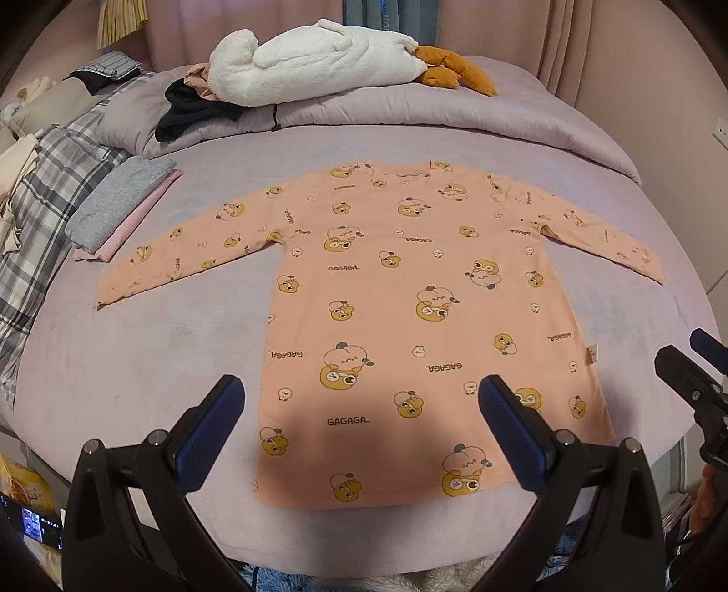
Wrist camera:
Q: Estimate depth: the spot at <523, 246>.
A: 313 millimeters
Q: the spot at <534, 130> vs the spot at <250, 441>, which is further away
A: the spot at <534, 130>
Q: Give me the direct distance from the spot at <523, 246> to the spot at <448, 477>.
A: 282 millimeters
